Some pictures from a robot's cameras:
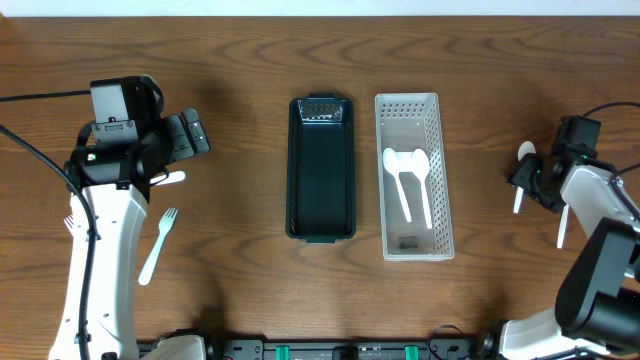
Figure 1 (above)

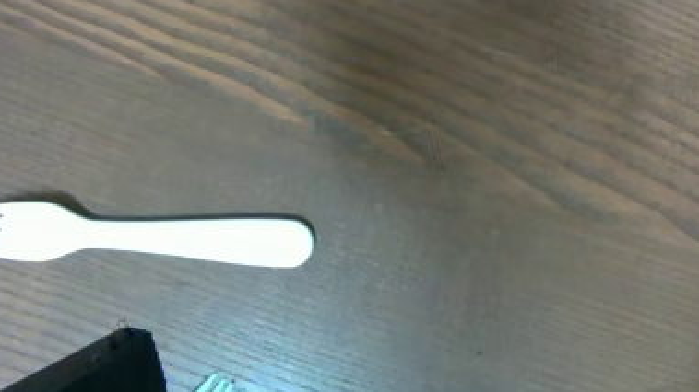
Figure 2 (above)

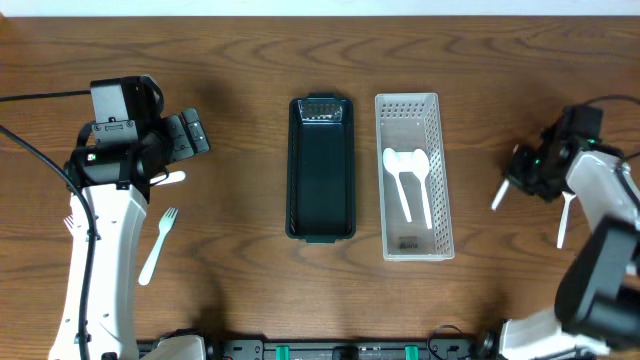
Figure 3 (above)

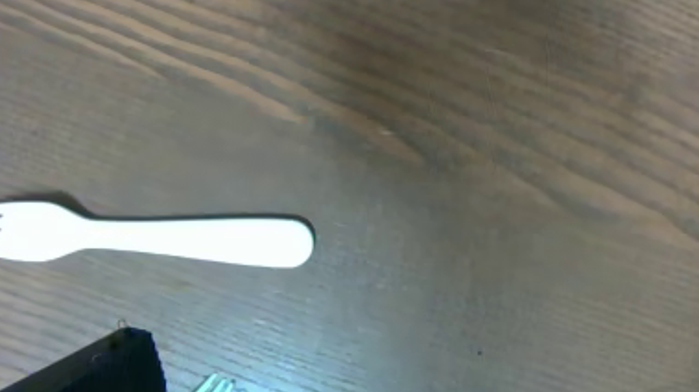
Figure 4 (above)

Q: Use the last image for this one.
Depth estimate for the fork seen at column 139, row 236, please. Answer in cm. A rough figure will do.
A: The fork seen at column 139, row 236 sits about 30 cm away.
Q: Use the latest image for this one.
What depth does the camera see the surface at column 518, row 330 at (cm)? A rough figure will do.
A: Looks like 30 cm.
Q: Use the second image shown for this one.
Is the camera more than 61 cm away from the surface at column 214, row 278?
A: No.
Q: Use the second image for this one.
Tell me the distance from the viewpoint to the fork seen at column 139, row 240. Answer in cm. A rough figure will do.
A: Roughly 30 cm.
